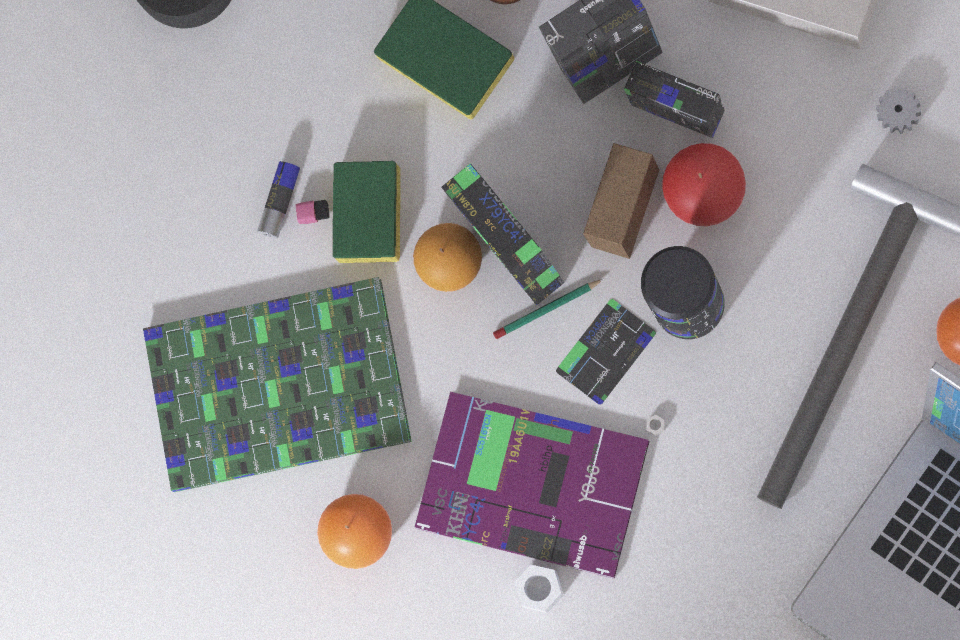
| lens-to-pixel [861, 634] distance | 9.7 ft |
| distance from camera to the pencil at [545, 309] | 10.1 ft |
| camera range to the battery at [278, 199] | 10.2 ft |
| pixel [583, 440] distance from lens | 10.0 ft |
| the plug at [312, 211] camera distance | 10.2 ft |
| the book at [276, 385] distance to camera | 10.1 ft |
